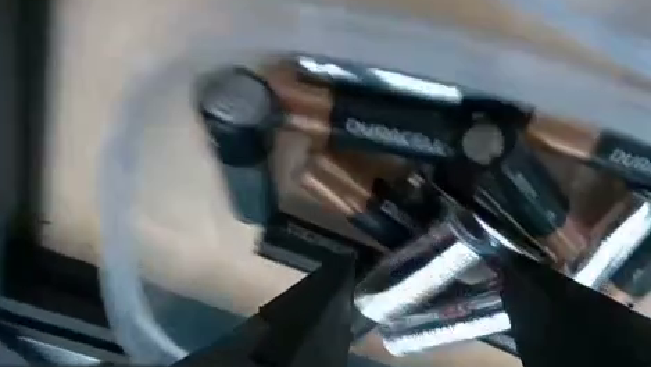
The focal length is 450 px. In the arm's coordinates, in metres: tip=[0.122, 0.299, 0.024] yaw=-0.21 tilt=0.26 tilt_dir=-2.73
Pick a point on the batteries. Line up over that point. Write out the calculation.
Batteries: pixel (429, 237)
Spot straight below the gripper: (436, 267)
Offset right in the picture ≈ -0.002 m
Offset up in the picture ≈ 0.008 m
Picture right, in the arm's axes = (cos(yaw), sin(yaw)) = (cos(-0.21), sin(-0.21)) = (0.978, -0.208)
Picture up, in the arm's axes = (-sin(yaw), cos(yaw)) = (0.208, 0.978)
Move = offset right * picture right + offset up * picture up = -0.002 * (0.978, -0.208) + 0.008 * (0.208, 0.978) = (0.000, 0.008) m
New position = tip + move = (0.122, 0.299) + (0.000, 0.008) = (0.122, 0.307) m
Length of the move = sqrt(0.000^2 + 0.008^2) = 0.008 m
Lined up to begin with (within 0.02 m)? 0.008 < 0.02, so yes
